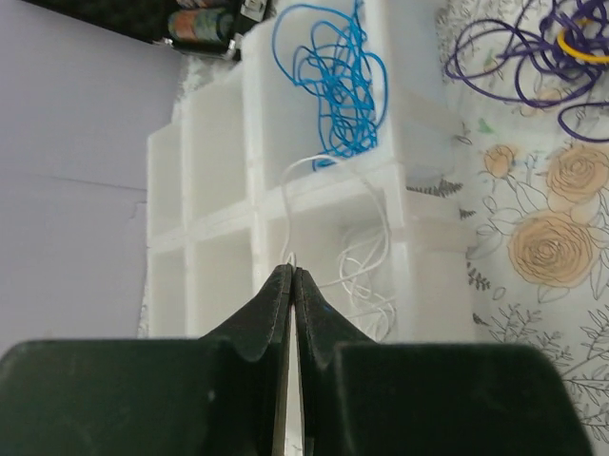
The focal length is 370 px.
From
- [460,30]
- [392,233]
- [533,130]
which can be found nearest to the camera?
[392,233]

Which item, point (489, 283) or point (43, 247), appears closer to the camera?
point (489, 283)

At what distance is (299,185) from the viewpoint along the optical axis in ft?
0.765

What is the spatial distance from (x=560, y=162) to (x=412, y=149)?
0.261ft

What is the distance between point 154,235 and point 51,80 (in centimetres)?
29.9

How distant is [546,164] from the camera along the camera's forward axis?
0.646ft

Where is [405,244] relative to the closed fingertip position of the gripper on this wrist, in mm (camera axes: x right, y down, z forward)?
(52, -12, 23)

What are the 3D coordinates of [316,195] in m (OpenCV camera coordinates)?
(0.011, -0.021, 0.221)

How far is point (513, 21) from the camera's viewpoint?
21.3cm

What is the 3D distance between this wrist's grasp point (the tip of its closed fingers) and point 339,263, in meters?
0.150

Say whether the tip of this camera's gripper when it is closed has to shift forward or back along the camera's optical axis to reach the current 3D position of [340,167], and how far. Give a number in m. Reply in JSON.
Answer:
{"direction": "forward", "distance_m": 0.056}

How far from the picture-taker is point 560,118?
175mm

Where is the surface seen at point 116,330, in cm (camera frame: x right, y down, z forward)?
(-34.1, 18.7, 70.1)

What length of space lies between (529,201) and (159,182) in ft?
1.304

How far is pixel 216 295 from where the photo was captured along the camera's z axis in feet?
1.160

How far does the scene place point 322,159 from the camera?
11.54 inches

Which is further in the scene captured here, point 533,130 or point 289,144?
point 289,144

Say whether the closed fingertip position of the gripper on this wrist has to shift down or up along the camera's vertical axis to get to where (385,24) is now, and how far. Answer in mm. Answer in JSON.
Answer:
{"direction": "up", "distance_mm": 124}

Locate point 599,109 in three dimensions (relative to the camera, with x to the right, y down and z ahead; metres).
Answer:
(0.148, -0.060, 0.180)

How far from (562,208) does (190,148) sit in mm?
306

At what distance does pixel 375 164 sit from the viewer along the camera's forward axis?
0.186 meters

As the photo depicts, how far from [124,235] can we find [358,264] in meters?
0.506

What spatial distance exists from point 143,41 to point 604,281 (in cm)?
60.8

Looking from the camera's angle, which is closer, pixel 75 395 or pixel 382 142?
pixel 75 395

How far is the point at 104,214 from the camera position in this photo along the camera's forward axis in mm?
625

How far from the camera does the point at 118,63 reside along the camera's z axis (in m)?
0.568

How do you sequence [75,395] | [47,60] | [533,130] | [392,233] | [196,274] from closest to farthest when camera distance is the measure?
[75,395]
[392,233]
[533,130]
[196,274]
[47,60]
